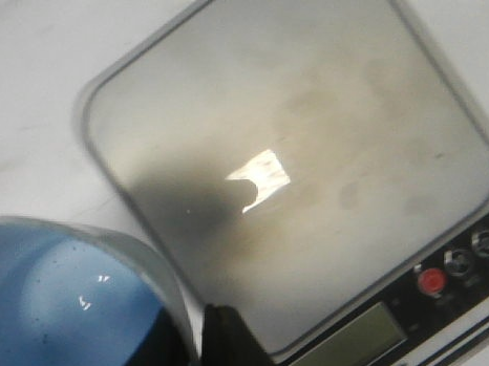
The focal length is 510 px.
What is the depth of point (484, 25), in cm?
24.3
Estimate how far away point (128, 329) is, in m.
0.191
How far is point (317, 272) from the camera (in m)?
0.212
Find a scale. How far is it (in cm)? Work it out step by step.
Position in the image: (300, 151)
Edge pixels: (185, 283), (463, 86)
Size in the image = sqrt((463 - 185)**2 + (283 - 86)**2) = 341 px
Actual size ~ 13.8 cm
Depth = focal length * actual size / size in the image = 510 * 13.8 / 341 = 20.6 cm
